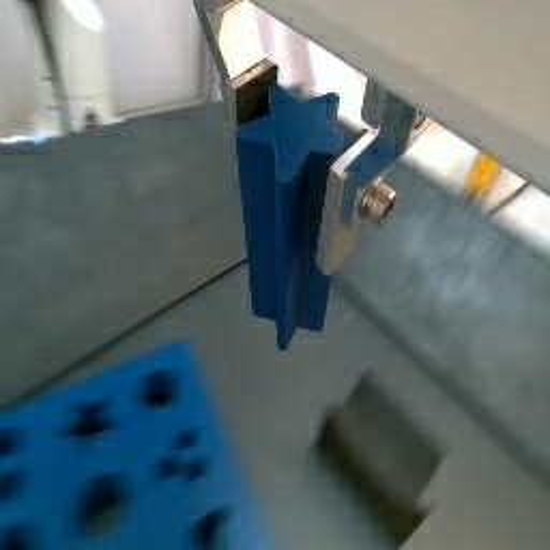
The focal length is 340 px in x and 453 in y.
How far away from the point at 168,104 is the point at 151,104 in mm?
47

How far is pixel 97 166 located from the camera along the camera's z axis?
17.38 inches

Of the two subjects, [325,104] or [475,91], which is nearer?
[475,91]

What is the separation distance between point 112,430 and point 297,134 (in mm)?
307

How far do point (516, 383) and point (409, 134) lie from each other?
20.21 inches

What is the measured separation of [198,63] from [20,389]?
83.2 cm

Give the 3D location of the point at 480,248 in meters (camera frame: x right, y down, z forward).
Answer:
(0.334, -0.035, 0.526)

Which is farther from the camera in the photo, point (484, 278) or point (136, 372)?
point (484, 278)

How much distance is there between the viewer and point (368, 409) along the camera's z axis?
0.443 m

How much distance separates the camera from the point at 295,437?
418 mm

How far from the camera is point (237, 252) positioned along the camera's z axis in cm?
58.1

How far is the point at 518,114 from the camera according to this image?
0.063 metres

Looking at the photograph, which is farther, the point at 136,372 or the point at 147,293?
the point at 147,293

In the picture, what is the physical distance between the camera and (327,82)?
776 millimetres

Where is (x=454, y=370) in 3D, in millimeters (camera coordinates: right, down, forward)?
(282, 106, 506)

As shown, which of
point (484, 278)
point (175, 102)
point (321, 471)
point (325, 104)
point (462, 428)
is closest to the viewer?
point (325, 104)

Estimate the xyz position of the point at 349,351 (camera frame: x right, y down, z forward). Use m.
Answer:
(0.124, 0.085, 0.519)

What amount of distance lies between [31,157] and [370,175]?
17.11 inches

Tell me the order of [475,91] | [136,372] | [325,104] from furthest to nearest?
[136,372]
[325,104]
[475,91]

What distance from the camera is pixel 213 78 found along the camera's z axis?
3.269 ft

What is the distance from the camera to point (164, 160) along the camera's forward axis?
0.502 meters

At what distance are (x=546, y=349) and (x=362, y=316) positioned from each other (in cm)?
25.6

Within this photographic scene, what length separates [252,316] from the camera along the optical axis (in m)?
0.525
